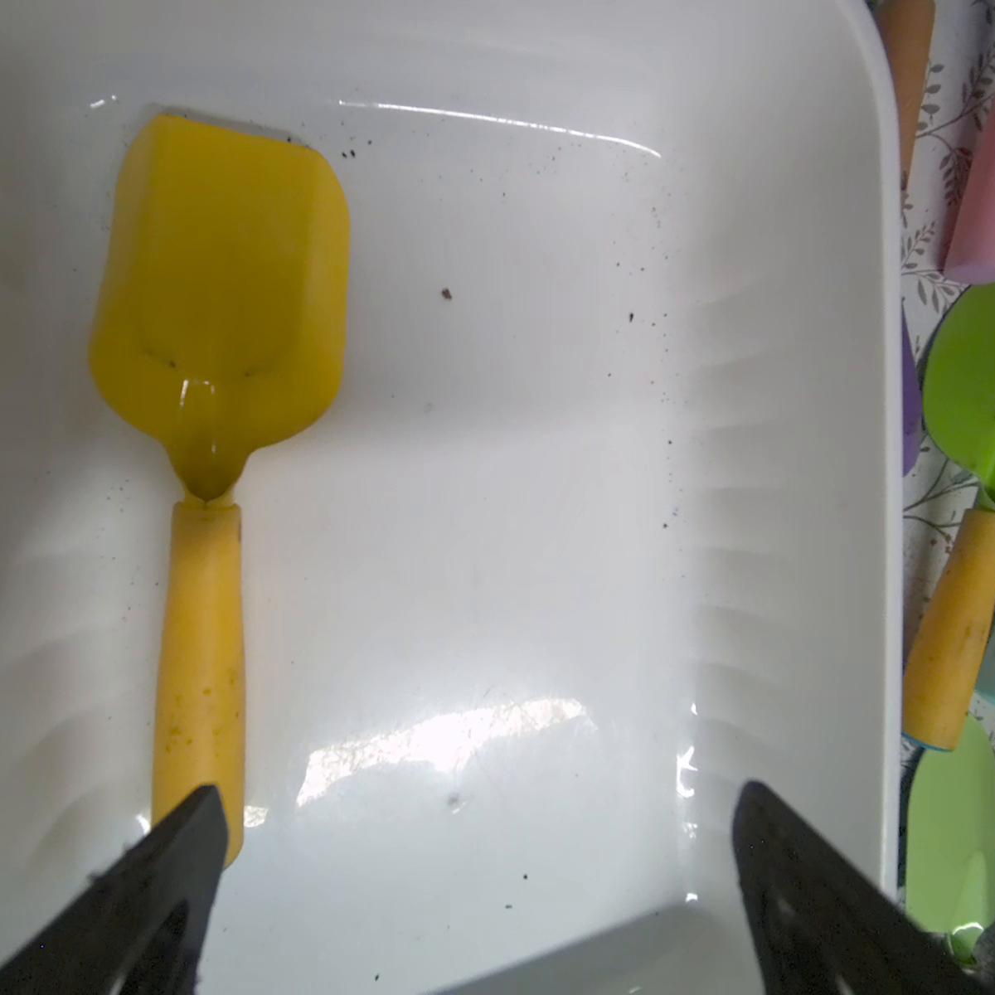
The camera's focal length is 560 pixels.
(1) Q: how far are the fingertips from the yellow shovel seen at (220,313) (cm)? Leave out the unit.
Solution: 12.2
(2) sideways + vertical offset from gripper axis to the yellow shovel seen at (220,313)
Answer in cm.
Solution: left by 6.4, up by 6.3
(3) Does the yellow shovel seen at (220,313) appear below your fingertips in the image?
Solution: no
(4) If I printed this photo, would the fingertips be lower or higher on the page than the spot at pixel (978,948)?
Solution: higher
